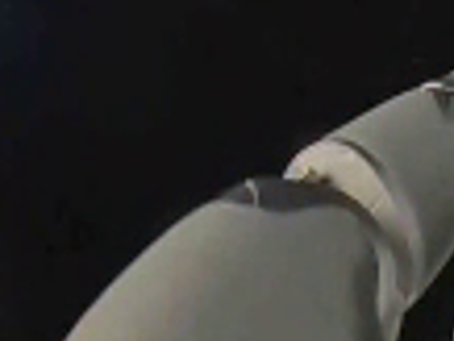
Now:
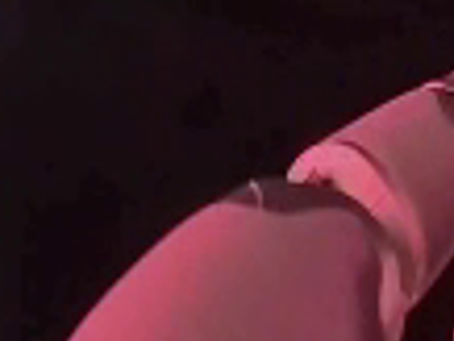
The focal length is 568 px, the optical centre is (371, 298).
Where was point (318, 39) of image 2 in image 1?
out of view
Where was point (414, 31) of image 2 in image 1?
out of view
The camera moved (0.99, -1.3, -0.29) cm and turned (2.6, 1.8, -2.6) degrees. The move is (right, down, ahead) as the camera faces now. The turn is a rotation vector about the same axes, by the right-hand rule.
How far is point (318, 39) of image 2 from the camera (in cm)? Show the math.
Same point in image 1: out of view, so can't triangulate
Depth by eye ≈ 76.4 cm
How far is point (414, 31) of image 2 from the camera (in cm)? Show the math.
Same point in image 1: out of view, so can't triangulate
Depth by eye ≈ 75.4 cm
